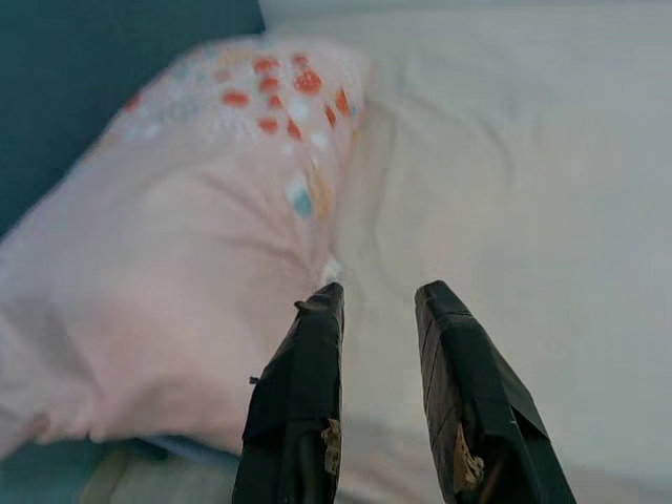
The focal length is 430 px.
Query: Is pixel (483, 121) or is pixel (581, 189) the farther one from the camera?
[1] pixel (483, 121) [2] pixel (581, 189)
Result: [1]
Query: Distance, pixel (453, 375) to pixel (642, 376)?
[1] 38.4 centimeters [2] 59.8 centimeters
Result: [1]
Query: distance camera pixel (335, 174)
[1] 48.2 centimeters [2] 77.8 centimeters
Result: [1]
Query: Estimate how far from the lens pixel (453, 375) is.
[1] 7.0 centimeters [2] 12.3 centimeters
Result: [1]
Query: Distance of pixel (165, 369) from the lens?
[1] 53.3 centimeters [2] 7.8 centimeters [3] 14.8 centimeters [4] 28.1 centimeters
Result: [4]
